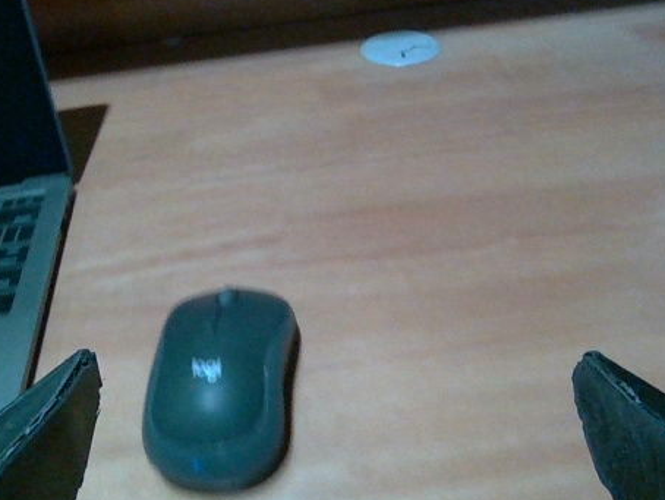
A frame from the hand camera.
From the lens, the mouse located at x=218, y=390 is about 21.7 cm away.
From the lens, the spot at pixel x=586, y=135 is about 40.4 cm away.
From the lens, the spot at pixel x=236, y=403 is about 21.6 cm away.
From the lens, the spot at pixel x=106, y=327 is about 28.8 cm away.
From the lens, the spot at pixel x=141, y=396 is about 25.7 cm away.
From the lens, the spot at pixel x=201, y=348 is about 23.0 cm away.
The spot at pixel x=374, y=273 is at a depth of 31.2 cm.
Seen from the camera, the spot at pixel x=136, y=293 lies at a depth of 30.6 cm.
